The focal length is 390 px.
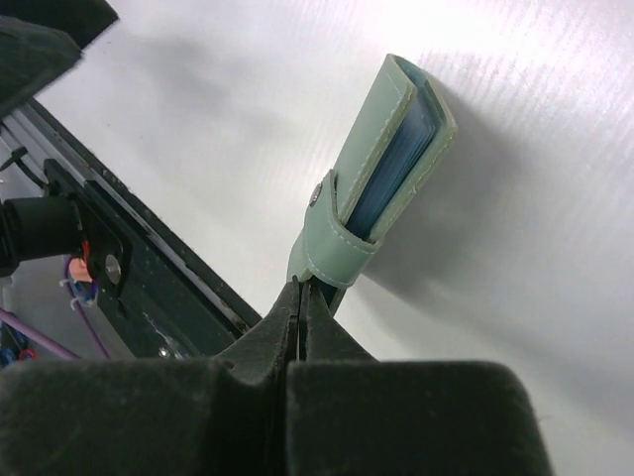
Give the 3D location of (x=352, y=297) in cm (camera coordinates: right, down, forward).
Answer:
(1.8, 3.1, 21.2)

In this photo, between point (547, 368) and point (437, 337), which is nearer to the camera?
point (547, 368)

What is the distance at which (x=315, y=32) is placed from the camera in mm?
200

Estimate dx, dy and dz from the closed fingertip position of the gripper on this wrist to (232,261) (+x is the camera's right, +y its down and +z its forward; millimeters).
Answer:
(-55, -5, 122)

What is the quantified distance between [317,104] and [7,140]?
0.563 meters

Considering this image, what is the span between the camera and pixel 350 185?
12.6cm

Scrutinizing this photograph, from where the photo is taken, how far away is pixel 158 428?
31mm

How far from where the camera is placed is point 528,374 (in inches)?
6.33

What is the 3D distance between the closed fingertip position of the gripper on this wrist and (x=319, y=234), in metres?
0.029

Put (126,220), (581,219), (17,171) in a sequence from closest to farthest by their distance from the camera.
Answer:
1. (581,219)
2. (126,220)
3. (17,171)

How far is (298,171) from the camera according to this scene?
0.222m

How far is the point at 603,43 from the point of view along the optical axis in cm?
13.0

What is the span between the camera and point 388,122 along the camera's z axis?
0.118m

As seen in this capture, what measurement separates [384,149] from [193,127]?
0.650 feet

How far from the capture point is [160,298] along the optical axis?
34.3 centimetres

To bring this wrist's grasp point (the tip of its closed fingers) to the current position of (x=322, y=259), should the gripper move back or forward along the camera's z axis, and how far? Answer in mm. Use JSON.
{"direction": "back", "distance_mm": 21}

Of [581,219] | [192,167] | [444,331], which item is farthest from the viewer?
[192,167]

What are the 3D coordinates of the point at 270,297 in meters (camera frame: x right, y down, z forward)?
(-0.032, 0.037, 0.252)

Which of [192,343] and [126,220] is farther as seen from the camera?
[126,220]

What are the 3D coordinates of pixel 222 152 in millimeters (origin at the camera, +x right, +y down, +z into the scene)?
(-65, -59, 261)

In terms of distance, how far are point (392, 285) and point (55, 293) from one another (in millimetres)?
505

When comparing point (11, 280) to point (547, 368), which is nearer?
point (547, 368)

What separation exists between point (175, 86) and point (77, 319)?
0.348 m

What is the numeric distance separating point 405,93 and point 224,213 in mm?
180

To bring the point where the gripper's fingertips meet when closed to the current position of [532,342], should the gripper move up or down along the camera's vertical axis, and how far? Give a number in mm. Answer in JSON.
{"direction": "down", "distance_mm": 22}

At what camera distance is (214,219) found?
277 mm

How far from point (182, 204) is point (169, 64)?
0.102 meters
